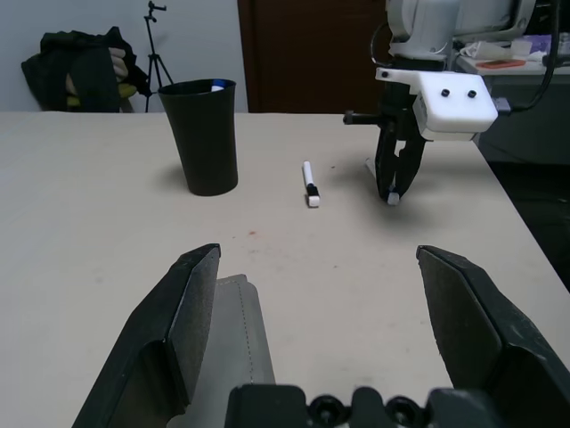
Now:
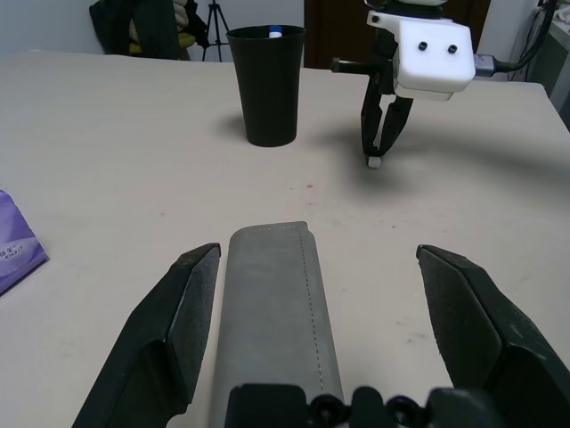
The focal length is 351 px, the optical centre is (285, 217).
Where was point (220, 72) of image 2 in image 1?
[159, 124]
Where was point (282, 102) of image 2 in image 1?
[220, 152]
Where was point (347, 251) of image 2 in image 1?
[292, 296]
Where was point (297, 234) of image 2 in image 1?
[236, 288]
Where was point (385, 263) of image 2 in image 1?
[329, 305]
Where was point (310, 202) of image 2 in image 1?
[253, 250]
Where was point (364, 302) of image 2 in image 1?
[312, 349]
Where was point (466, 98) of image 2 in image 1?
hidden
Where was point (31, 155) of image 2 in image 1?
out of view
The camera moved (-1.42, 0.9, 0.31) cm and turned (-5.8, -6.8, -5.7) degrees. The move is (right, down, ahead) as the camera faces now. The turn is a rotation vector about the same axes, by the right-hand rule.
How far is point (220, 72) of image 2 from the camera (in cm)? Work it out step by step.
In image 1: (159, 124)
Lens distortion: small
With the camera's turn undone = (159, 124) rotated by (5.8, 6.8, 5.7) degrees = (212, 78)
Shift in x = 212 - 220 = -8 px, too small to triangulate
Depth by eye ≈ 67.5 cm
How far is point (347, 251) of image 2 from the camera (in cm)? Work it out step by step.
In image 1: (292, 296)
Lens distortion: small
With the camera's turn undone = (292, 296) rotated by (5.8, 6.8, 5.7) degrees = (327, 262)
Shift in x = 327 - 347 = -20 px
Pixels from centre = 327 - 285 = 42 px
Depth = (focal length * move right - pixels from centre * move ahead) / shift = (351 * (-1.42) - 42 * 0.31) / (-20) = (-498.42 - 13.02) / (-20) = -511.44 / (-20) = 25.6 cm
